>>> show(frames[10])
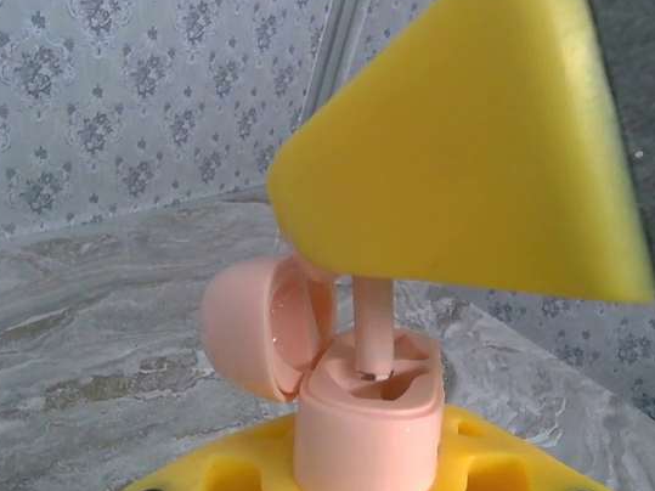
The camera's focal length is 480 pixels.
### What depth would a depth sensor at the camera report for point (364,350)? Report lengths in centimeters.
about 7 centimeters

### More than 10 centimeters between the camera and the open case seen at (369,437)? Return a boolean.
false

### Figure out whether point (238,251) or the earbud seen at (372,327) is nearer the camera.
the earbud seen at (372,327)

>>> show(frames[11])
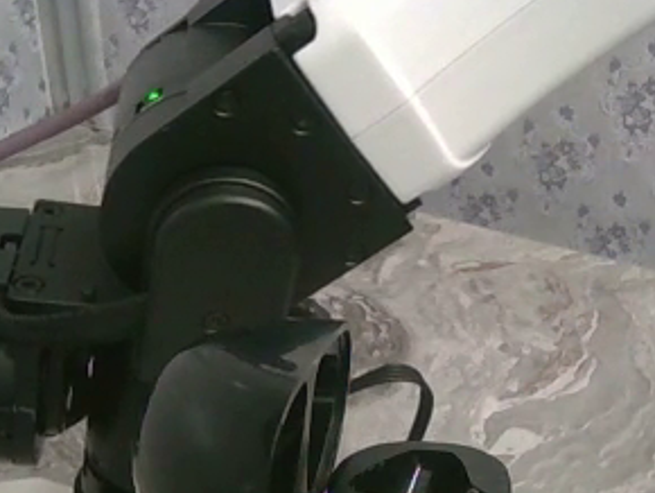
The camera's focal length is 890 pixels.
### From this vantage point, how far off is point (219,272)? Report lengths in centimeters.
about 20 centimeters

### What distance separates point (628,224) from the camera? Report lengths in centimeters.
about 73 centimeters

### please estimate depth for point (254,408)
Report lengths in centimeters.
about 6 centimeters

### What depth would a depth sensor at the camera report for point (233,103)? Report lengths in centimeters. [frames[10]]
about 67 centimeters

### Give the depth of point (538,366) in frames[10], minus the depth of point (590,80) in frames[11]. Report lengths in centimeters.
-11 centimeters

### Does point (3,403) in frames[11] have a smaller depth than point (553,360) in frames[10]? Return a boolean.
true

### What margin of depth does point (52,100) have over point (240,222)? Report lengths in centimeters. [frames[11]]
about 70 centimeters

